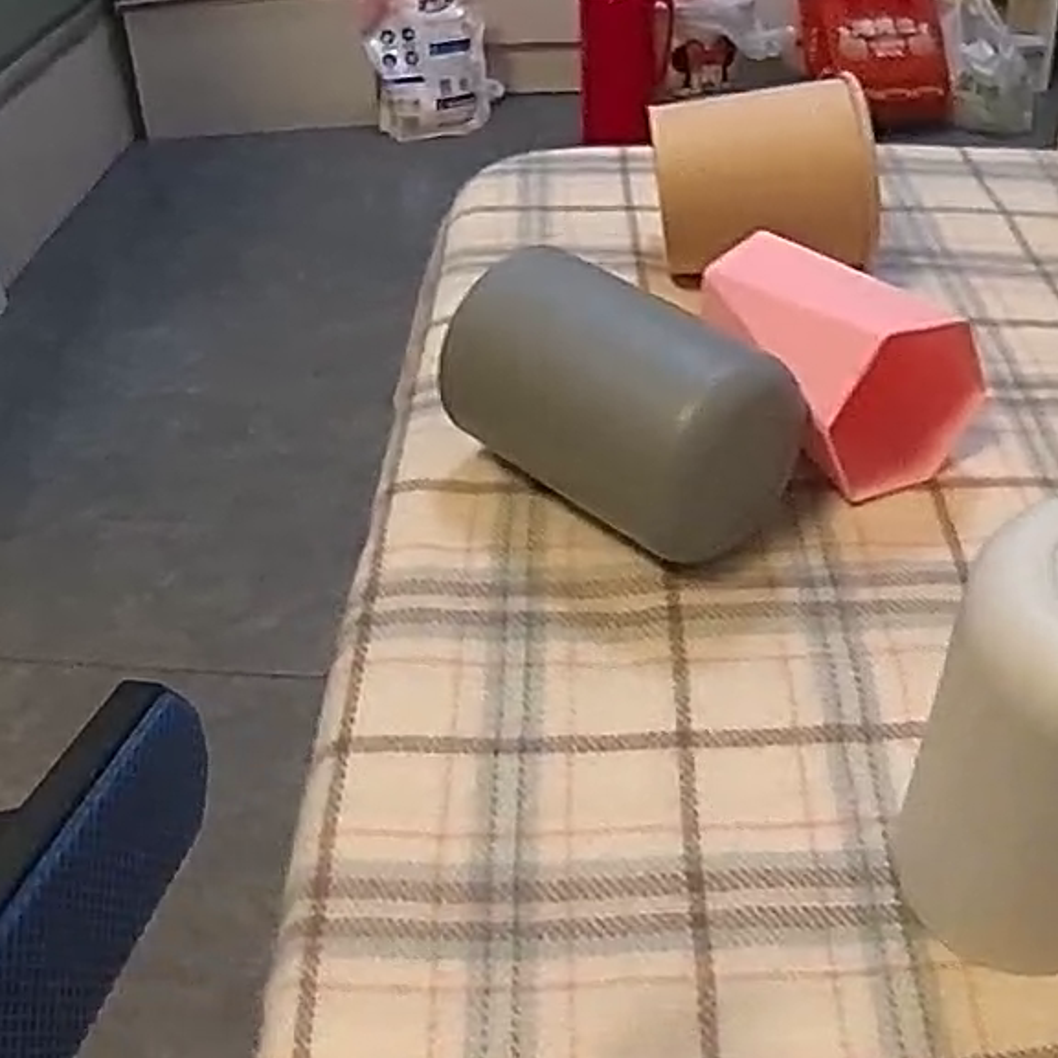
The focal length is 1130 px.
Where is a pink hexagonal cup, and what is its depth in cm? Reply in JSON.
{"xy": [864, 360], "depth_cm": 34.2}
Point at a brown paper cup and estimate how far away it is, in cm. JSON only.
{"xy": [766, 177], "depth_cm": 44.6}
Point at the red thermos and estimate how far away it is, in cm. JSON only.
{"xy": [610, 39], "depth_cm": 166.8}
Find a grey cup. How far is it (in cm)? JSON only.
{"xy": [625, 401], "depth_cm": 32.4}
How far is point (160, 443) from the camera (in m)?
1.21
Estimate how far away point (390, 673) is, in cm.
31.1
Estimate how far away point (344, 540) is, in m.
1.09
